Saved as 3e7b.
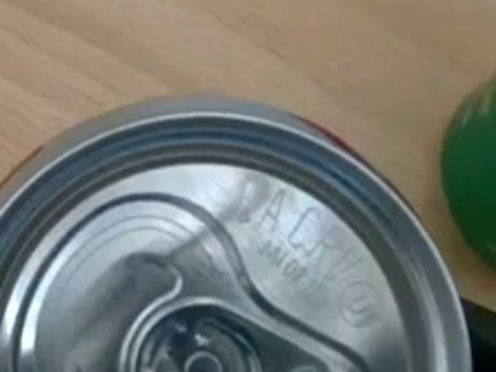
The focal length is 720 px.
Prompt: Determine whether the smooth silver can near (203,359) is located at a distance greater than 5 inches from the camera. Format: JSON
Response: {"estimate": false}

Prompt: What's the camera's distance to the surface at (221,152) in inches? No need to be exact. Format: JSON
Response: {"estimate_in": 3}

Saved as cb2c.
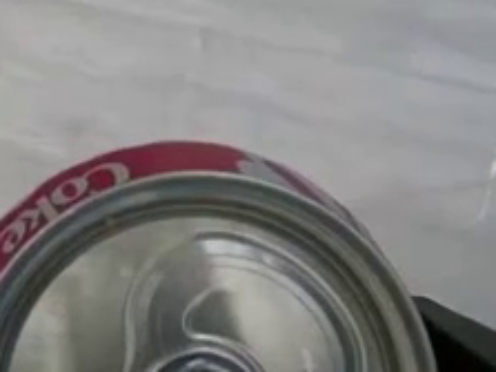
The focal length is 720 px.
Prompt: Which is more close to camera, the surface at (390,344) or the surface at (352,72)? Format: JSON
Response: {"estimate": "surface at (390,344)"}

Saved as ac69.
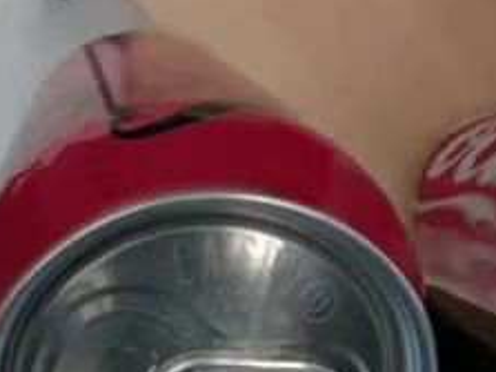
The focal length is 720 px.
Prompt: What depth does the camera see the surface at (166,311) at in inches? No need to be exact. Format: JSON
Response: {"estimate_in": 3}

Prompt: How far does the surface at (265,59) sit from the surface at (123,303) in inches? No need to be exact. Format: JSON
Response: {"estimate_in": 6}

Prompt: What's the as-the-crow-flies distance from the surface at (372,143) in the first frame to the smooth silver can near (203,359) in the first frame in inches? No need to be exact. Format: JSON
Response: {"estimate_in": 6}

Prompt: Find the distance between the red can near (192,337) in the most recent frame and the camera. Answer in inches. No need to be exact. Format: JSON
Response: {"estimate_in": 3}

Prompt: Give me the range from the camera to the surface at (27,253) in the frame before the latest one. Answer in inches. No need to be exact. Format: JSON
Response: {"estimate_in": 3}

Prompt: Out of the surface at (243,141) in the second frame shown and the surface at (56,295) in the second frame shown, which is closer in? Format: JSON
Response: {"estimate": "surface at (56,295) in the second frame shown"}

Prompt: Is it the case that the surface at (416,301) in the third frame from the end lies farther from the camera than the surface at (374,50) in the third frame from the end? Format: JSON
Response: {"estimate": false}

